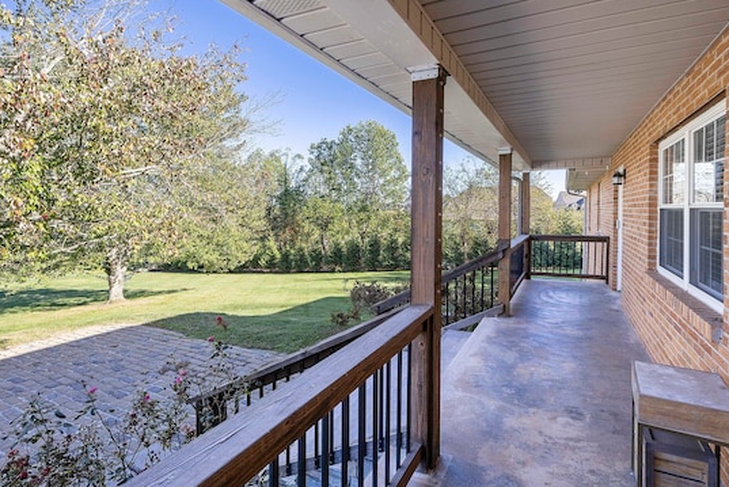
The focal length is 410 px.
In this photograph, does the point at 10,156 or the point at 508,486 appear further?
the point at 10,156

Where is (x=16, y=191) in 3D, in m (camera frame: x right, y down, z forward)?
(-4.25, -0.62, 5.27)

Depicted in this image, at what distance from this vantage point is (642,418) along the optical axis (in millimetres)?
1827

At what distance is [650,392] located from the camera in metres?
1.84

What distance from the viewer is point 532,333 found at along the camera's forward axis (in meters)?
5.00

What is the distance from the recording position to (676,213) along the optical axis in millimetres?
3648

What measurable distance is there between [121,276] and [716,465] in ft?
45.5

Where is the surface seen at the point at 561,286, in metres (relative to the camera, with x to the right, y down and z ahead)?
(3.94, 0.87, 8.04)

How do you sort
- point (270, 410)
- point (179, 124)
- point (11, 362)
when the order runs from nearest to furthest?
point (270, 410) < point (11, 362) < point (179, 124)

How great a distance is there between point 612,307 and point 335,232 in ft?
41.6

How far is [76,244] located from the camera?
22.6 ft

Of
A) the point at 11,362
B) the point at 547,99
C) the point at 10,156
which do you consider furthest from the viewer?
the point at 11,362

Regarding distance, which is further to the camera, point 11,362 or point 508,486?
point 11,362

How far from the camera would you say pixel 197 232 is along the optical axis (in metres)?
12.5

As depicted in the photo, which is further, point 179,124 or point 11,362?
point 179,124

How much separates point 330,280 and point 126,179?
895 cm

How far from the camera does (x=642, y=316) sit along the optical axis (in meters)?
4.37

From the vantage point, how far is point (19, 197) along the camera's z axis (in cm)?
526

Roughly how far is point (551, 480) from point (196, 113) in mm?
9510

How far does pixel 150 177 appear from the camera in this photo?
9.20 meters

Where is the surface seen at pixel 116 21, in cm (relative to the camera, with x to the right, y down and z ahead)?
(-441, -396, 768)

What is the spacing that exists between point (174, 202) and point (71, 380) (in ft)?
14.1

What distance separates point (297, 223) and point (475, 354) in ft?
47.6
